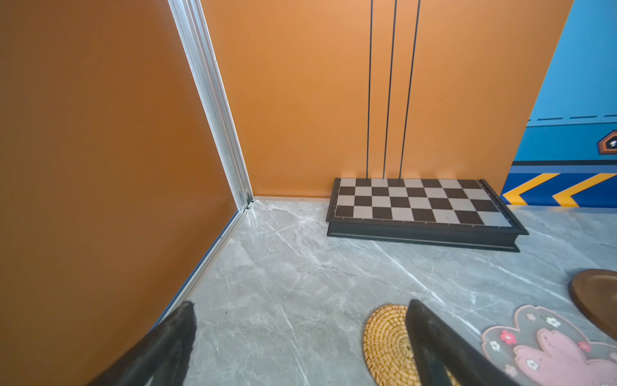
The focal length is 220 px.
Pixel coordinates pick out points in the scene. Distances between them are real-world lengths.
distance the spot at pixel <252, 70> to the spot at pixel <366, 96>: 9.7 inches
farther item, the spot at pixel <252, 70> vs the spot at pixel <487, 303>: the spot at pixel <252, 70>
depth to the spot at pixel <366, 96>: 17.3 inches
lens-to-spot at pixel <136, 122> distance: 13.4 inches
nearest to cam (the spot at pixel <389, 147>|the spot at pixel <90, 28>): the spot at pixel <90, 28>
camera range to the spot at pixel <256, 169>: 23.3 inches
